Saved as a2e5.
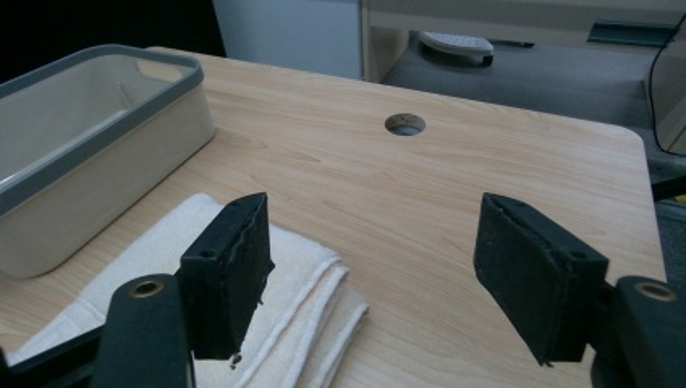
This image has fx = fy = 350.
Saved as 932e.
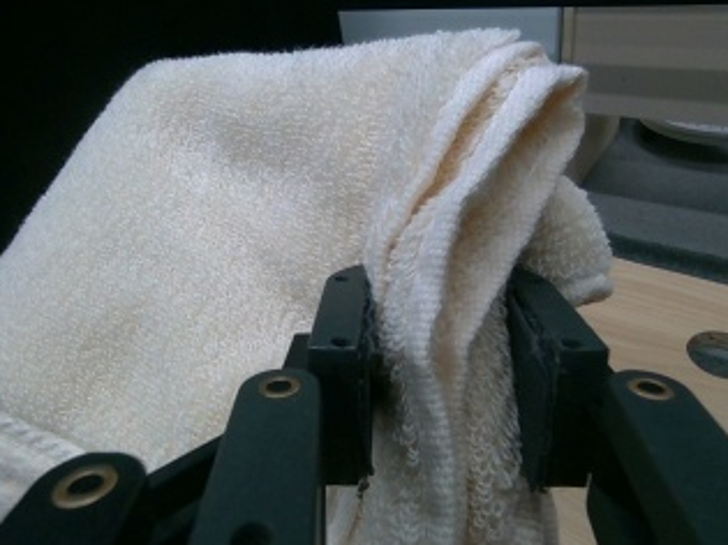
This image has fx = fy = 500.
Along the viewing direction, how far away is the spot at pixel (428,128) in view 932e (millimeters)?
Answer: 84 millimetres
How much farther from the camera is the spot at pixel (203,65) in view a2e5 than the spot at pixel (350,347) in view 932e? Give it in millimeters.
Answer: 526 millimetres
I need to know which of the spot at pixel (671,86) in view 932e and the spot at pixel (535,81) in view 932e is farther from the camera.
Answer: The spot at pixel (671,86) in view 932e
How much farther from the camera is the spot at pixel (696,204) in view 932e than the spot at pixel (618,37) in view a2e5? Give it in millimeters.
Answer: 339 millimetres
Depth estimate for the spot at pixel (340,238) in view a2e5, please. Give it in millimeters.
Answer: 308 millimetres
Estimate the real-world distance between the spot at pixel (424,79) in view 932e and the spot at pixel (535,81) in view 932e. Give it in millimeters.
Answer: 20 millimetres
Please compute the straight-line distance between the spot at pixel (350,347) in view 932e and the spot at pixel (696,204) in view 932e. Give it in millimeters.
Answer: 1695 millimetres
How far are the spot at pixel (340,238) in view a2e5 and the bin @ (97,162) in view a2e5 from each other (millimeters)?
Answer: 221 millimetres
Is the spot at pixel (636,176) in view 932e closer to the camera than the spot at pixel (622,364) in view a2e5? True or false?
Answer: False
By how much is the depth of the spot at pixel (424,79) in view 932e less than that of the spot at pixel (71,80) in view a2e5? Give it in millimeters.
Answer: 341 millimetres
